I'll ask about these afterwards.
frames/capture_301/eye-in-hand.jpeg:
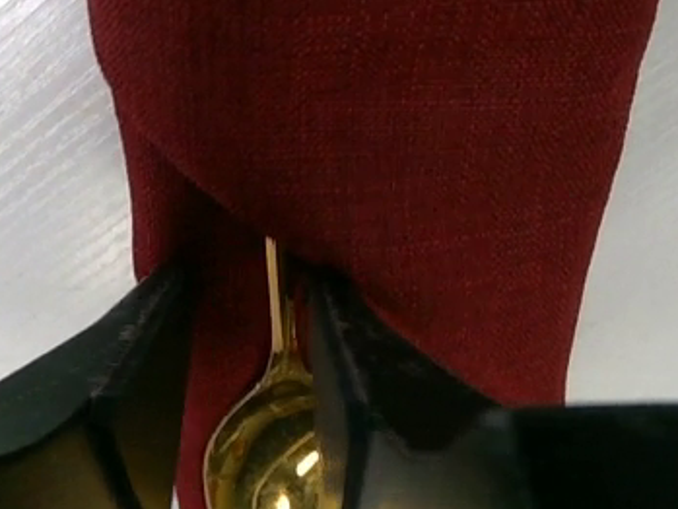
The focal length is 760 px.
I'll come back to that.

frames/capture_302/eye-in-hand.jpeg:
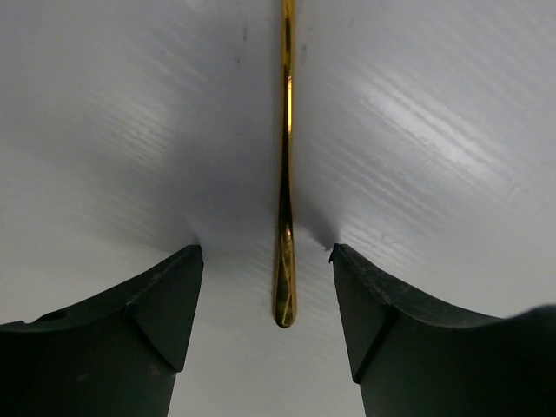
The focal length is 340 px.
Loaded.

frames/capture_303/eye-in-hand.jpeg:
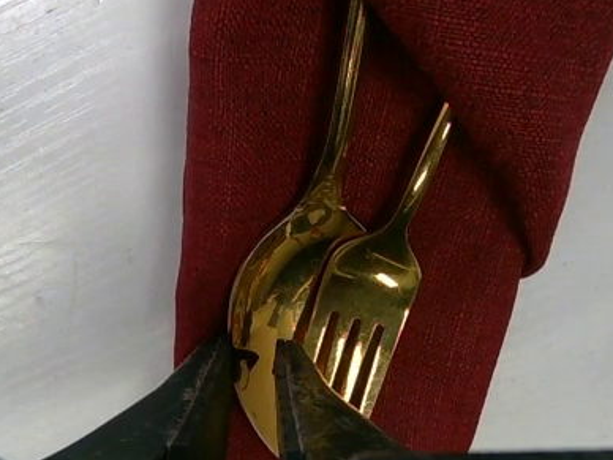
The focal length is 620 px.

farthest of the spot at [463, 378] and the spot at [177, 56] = The spot at [463, 378]
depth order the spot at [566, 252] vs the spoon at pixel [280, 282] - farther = The spot at [566, 252]
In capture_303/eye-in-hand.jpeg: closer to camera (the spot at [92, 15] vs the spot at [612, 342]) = The spot at [92, 15]
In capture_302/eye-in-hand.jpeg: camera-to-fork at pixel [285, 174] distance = 13.2 cm
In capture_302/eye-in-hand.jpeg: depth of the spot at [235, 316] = 16.5 cm
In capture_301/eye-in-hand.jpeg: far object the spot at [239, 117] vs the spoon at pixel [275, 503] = The spoon at pixel [275, 503]
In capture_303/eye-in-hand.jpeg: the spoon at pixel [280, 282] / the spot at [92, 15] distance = 6.9 cm
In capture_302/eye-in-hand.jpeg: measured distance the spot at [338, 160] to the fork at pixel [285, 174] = 2.1 cm
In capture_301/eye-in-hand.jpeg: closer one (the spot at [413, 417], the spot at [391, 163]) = The spot at [413, 417]
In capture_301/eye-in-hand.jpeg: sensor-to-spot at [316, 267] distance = 14.2 cm
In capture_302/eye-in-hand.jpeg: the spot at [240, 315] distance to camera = 16.5 cm
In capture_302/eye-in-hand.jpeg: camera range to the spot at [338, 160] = 13.1 cm
